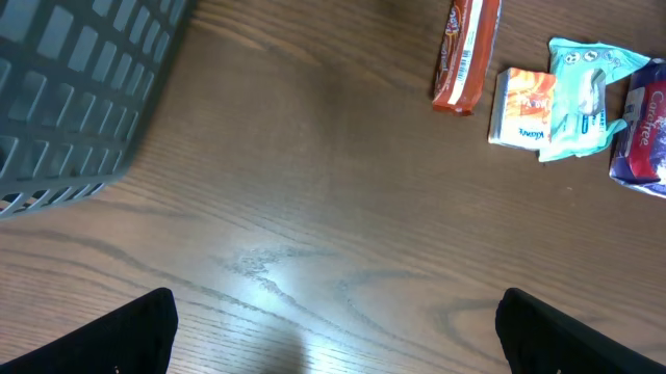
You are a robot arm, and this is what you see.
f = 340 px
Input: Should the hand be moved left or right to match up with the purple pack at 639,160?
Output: right
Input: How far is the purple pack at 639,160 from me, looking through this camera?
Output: 0.326 m
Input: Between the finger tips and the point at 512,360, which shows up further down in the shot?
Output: the point at 512,360
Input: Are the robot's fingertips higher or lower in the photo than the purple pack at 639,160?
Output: lower
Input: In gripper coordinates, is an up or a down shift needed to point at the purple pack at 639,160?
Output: down
